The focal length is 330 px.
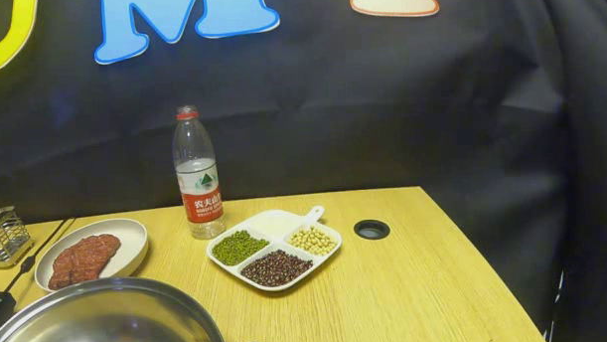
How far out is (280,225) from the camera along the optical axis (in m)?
0.47

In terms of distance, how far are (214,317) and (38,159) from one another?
60.1 centimetres

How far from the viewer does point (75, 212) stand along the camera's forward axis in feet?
1.93

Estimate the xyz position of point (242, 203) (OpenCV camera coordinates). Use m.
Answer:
(-0.114, 0.068, 0.587)

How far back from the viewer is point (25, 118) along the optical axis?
50.3 cm

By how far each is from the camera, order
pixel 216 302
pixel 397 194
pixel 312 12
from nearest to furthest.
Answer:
1. pixel 216 302
2. pixel 312 12
3. pixel 397 194

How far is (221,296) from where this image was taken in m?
0.34

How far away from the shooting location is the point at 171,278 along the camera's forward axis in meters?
0.38

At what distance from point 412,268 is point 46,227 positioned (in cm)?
75.4

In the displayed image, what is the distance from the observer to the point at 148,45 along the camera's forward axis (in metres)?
0.50

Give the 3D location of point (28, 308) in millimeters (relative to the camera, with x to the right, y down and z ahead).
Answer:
(-292, 145, 211)

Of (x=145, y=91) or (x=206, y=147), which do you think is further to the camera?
(x=145, y=91)

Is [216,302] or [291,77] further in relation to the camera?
[291,77]

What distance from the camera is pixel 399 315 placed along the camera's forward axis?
292 millimetres

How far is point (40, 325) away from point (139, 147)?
42.2cm

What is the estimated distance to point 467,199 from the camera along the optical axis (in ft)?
1.89

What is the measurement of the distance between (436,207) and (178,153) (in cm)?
43.2

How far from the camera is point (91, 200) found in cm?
58.6

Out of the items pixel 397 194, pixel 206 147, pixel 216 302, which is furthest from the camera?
pixel 397 194

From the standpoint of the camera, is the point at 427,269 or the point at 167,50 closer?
the point at 427,269

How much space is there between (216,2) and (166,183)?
0.41 meters

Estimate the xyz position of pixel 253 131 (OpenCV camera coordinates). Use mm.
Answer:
(-87, -82, 567)

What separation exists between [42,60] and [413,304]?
0.81m
